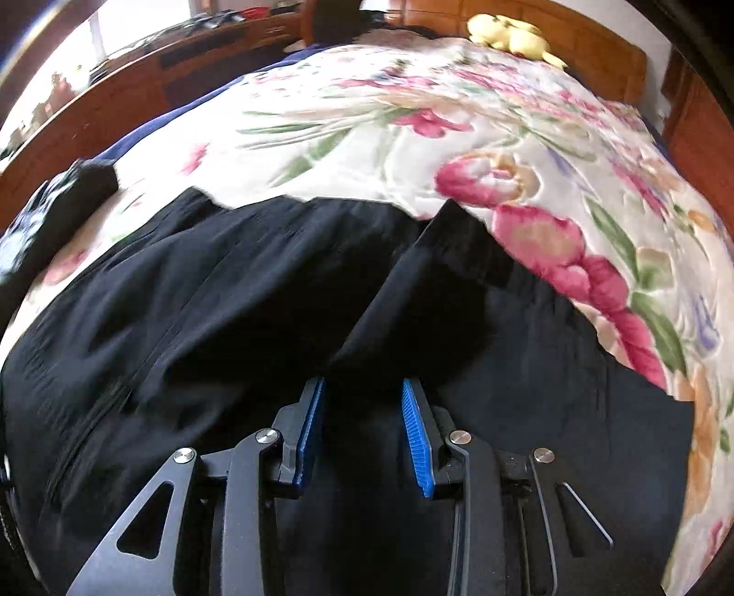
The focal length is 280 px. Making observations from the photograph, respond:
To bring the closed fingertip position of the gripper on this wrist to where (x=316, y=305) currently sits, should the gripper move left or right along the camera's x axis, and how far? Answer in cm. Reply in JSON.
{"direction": "left", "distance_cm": 2.4}

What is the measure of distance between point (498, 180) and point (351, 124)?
19.1 centimetres

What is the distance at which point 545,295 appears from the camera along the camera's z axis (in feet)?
0.518

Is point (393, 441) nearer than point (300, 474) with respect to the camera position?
No

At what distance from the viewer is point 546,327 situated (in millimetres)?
144

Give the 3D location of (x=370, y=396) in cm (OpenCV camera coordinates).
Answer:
(0.3, 3.9, 12.9)

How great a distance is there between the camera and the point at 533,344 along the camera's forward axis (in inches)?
5.41

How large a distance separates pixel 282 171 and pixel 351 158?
0.225 ft

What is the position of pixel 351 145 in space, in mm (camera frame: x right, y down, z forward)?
(-14, -178, 270)

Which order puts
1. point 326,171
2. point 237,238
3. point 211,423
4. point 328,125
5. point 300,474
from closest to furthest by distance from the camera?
point 300,474 < point 211,423 < point 237,238 < point 326,171 < point 328,125

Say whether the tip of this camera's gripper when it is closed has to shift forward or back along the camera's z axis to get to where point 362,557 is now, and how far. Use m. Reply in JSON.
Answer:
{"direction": "back", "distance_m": 0.043}

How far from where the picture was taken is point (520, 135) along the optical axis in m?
0.302

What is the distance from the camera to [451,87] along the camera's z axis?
435 millimetres

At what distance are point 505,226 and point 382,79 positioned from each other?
1.577ft

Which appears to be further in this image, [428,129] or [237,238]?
[428,129]

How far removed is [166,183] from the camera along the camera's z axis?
0.259 meters

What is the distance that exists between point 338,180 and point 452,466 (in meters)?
0.233

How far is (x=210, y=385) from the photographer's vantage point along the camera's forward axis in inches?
4.78

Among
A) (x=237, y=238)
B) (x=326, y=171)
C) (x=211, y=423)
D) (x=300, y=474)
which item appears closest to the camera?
(x=300, y=474)

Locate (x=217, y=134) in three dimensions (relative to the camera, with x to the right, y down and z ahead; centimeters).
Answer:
(-21.8, -26.2, 32.3)

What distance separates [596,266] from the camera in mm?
177

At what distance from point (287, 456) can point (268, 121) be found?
16.48 inches

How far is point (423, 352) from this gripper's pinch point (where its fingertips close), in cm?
3.2

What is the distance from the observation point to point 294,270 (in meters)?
0.136

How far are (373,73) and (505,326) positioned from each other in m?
0.642

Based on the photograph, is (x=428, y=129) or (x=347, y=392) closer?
(x=347, y=392)

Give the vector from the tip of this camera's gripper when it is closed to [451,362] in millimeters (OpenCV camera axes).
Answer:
(41, -12, 4)
